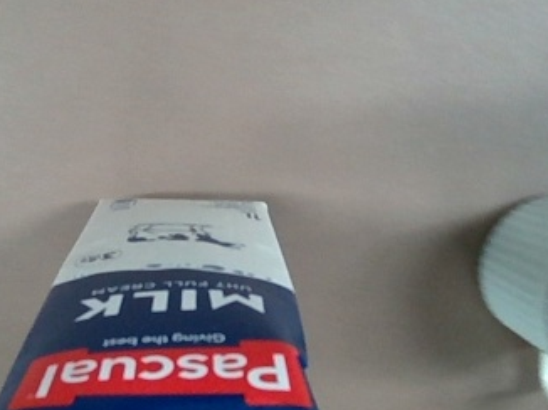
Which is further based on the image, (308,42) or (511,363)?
(511,363)

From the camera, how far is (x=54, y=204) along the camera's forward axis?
0.308m

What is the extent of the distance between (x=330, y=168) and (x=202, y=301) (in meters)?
0.175

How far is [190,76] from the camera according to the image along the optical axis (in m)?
0.311

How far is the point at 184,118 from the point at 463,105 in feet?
0.453

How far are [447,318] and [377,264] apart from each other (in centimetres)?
5.0

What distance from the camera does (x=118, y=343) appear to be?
5.42 inches

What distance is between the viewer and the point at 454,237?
1.136ft

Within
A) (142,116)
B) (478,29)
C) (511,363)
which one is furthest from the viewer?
(511,363)

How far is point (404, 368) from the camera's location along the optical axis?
1.156 ft

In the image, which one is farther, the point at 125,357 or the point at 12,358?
the point at 12,358

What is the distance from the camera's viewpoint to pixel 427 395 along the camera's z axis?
0.357 meters

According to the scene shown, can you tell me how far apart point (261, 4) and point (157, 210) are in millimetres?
114

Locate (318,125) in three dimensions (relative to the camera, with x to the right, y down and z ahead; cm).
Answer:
(2.1, -3.9, 32.5)

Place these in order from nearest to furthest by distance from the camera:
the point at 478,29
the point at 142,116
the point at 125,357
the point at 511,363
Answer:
the point at 125,357
the point at 142,116
the point at 478,29
the point at 511,363

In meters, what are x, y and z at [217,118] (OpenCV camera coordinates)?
(-0.028, -0.042, 0.316)

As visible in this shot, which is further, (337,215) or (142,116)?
(337,215)

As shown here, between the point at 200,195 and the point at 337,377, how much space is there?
12.1 centimetres

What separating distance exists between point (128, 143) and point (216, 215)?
7.4 cm

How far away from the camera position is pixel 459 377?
35.9 cm

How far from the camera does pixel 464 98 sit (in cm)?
33.6

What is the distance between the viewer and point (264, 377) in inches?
5.10

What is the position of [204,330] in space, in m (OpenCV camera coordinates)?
(-0.016, 0.029, 0.148)
